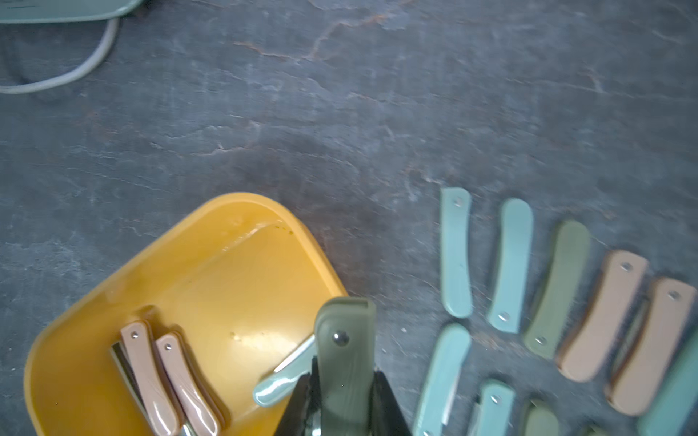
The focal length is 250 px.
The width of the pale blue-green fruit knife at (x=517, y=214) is 2.4 centimetres.
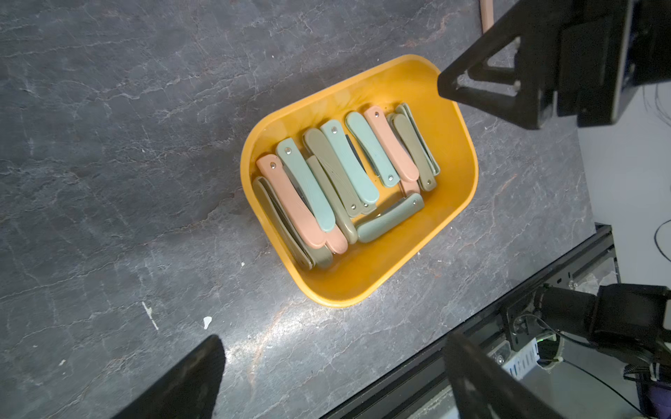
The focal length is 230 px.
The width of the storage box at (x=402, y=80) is 16.3 centimetres.
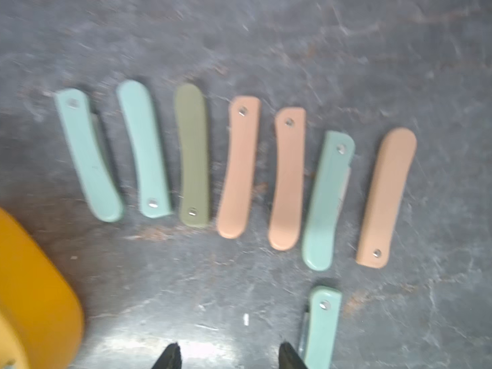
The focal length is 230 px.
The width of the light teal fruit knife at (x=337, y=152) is 2.4 centimetres.
